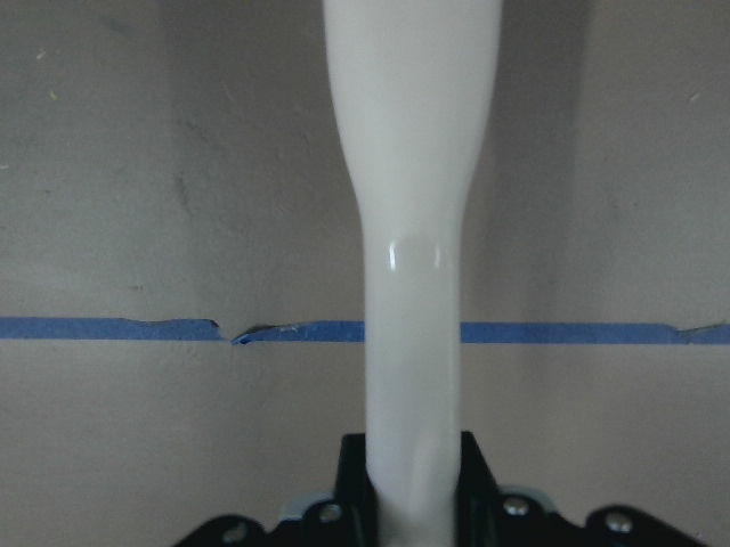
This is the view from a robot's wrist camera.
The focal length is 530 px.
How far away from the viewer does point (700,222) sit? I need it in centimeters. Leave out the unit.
20
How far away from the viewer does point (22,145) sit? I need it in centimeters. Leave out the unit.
19
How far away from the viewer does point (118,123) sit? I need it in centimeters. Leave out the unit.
19
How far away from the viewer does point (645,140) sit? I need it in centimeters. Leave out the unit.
19
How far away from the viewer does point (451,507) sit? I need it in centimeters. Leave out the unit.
13
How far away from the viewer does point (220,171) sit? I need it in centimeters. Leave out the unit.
19
